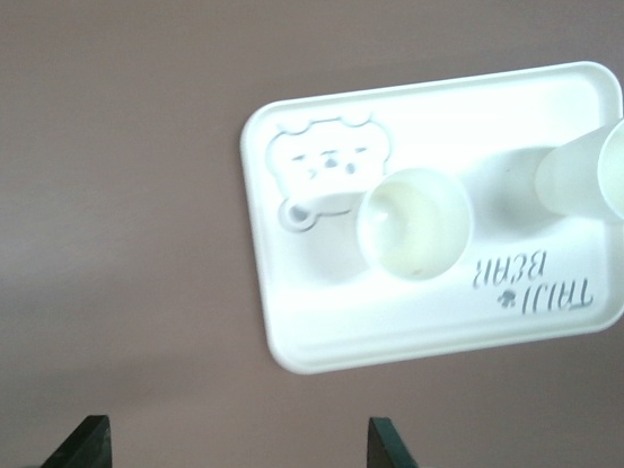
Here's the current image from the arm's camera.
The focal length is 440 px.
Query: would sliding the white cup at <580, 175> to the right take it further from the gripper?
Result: Yes
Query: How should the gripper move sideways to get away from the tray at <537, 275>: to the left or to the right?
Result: left
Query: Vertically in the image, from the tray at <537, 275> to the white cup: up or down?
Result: up
